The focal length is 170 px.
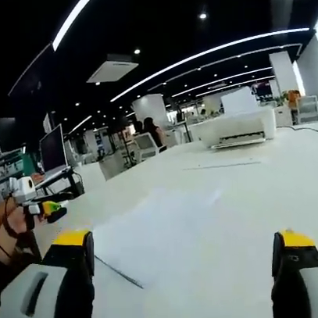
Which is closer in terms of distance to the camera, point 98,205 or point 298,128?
point 98,205

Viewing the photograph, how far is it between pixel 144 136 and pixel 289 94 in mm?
2871

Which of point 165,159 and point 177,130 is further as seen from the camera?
point 177,130

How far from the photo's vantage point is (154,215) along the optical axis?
35.9cm

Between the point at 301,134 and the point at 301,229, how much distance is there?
2.106ft

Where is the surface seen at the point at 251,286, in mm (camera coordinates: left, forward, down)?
(-92, 115, 138)

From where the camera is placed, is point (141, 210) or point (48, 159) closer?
point (141, 210)

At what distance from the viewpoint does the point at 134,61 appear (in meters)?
3.448

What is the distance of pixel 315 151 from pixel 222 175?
33.0cm

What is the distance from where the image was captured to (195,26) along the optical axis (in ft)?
8.372

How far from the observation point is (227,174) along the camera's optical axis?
445 millimetres

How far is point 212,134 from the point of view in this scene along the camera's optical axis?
823 mm

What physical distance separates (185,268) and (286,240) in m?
0.157

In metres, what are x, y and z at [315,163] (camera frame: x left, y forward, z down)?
(-0.399, 0.279, 0.011)

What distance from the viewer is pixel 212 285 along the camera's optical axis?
5.49 inches

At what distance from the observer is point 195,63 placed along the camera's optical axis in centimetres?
463.8

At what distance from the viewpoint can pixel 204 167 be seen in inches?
22.82
